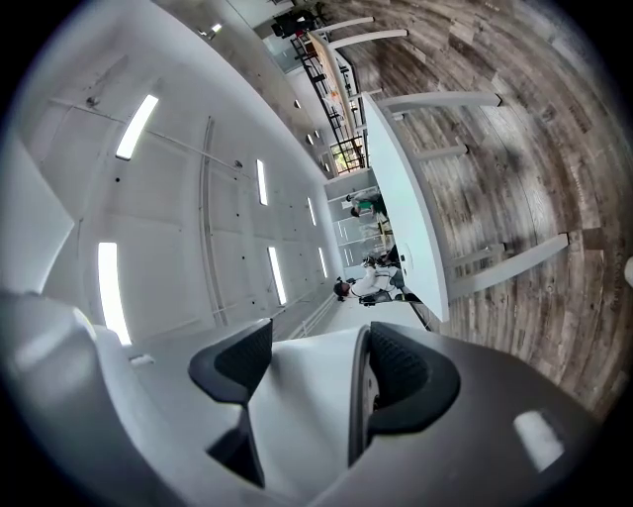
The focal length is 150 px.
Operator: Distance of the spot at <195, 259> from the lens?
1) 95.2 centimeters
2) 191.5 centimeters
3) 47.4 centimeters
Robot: 2)
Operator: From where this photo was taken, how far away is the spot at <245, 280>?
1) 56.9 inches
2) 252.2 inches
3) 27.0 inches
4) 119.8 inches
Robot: 4)
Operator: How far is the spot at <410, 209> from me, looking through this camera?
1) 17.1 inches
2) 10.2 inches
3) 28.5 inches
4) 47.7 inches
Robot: 1)
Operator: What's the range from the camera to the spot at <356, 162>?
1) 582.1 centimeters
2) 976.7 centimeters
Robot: 1)
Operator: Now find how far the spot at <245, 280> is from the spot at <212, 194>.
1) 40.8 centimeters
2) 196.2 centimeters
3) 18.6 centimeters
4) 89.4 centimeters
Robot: 2)
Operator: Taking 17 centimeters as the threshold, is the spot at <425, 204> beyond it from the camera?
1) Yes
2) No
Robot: 1)
